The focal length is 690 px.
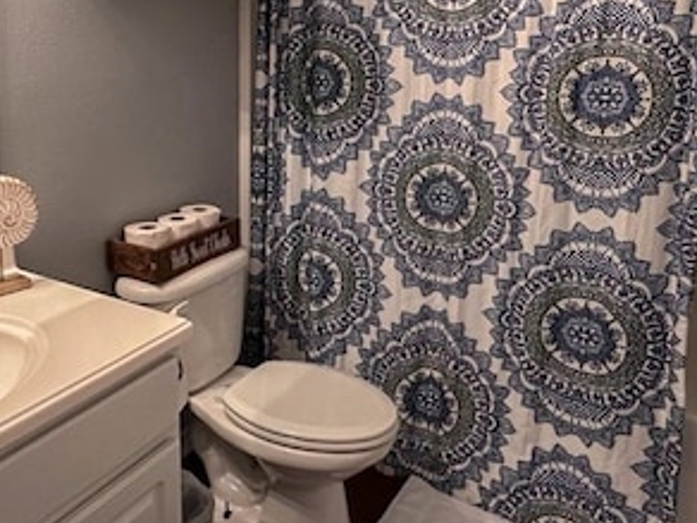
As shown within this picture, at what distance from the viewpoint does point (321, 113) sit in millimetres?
1994

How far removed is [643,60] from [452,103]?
0.45m

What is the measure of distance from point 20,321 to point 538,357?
1.30m

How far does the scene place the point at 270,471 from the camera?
1.79 metres

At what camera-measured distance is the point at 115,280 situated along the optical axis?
5.59ft

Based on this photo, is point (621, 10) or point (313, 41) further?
point (313, 41)

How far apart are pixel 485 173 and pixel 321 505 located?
94 cm

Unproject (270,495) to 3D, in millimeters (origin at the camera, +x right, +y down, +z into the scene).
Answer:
(-217, 595, 1923)

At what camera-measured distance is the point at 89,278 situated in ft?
5.42

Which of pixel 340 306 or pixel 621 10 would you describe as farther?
pixel 340 306

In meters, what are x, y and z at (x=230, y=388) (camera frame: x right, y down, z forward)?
(-0.32, 0.32, 1.87)

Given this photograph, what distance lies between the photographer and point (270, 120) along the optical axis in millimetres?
2050

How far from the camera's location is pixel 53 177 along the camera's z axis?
1.49m

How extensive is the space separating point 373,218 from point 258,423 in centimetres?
67

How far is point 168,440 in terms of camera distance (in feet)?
4.09

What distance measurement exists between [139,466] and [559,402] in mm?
1163

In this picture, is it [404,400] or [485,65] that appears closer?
[485,65]

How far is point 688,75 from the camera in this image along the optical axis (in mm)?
1615

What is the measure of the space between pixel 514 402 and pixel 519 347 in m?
0.16

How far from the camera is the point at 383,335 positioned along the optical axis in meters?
2.11

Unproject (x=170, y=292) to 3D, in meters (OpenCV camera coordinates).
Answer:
(-0.44, 0.07, 1.69)
